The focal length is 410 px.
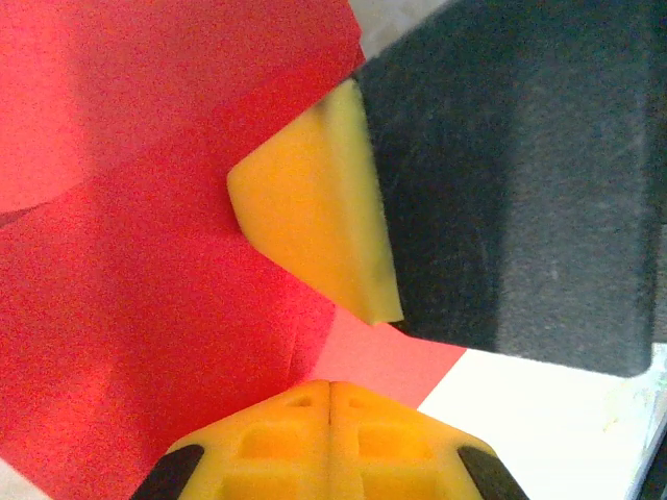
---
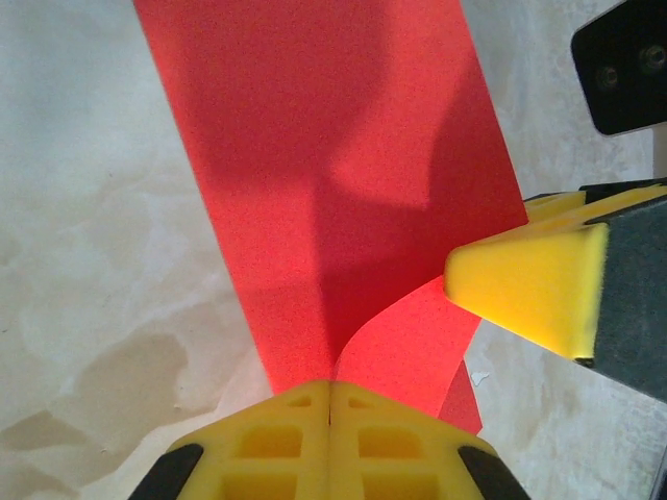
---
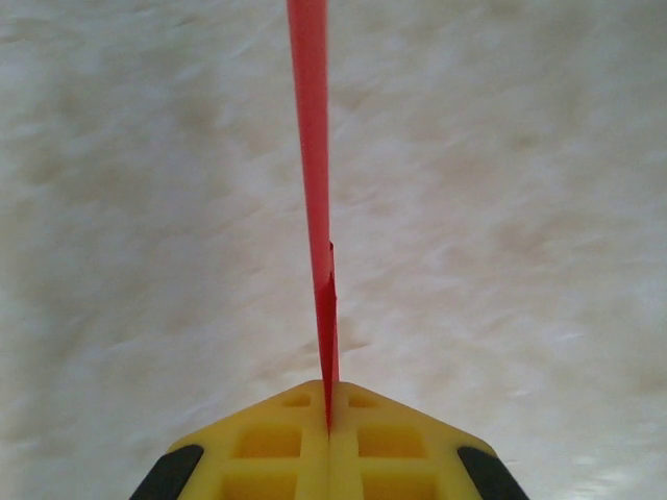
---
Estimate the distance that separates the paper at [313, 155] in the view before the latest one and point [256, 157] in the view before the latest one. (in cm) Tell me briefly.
1.7 cm
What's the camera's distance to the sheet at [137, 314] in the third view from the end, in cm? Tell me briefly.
Maybe 7.3 cm.
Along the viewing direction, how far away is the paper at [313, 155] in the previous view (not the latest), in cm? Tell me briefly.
Around 12.6 cm.
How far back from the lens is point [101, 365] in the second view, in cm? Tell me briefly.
It's 9.5 cm away.
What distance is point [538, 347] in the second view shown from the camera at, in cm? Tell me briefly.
Point [538, 347] in the second view shown sits about 24.4 cm away.
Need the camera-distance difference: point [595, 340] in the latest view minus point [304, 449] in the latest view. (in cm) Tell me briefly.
21.4 cm behind.
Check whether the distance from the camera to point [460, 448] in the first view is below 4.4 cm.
No
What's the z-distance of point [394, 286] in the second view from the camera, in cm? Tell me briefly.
The depth is 13.2 cm.
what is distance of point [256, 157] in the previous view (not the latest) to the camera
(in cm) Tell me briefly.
The depth is 12.1 cm.
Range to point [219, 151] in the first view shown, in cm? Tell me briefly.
Point [219, 151] in the first view shown sits about 8.0 cm away.
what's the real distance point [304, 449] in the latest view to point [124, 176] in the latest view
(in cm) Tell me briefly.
Looks like 32.0 cm.
